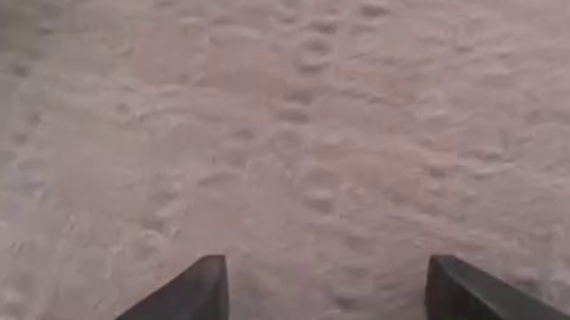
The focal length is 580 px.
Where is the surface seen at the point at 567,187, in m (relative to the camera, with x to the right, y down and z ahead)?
(0.054, 0.005, 0.111)

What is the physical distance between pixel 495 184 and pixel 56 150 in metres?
0.093

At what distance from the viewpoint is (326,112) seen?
0.403 feet

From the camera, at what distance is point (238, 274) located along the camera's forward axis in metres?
0.112

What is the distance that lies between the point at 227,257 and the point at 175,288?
0.026 meters

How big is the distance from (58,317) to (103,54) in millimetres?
60

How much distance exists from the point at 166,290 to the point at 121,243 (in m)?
0.033

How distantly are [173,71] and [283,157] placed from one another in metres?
0.034

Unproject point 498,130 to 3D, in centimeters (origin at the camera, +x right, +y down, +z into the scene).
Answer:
(4.3, -0.6, 11.7)

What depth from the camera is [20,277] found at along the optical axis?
0.117 m

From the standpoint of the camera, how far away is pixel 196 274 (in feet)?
0.314

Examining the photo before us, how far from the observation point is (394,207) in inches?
4.46

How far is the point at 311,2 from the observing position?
134mm

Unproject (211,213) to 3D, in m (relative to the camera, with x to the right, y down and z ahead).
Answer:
(-0.015, 0.011, 0.118)

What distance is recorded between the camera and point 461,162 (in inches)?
4.54

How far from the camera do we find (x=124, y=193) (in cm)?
12.2

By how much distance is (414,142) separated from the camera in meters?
0.118
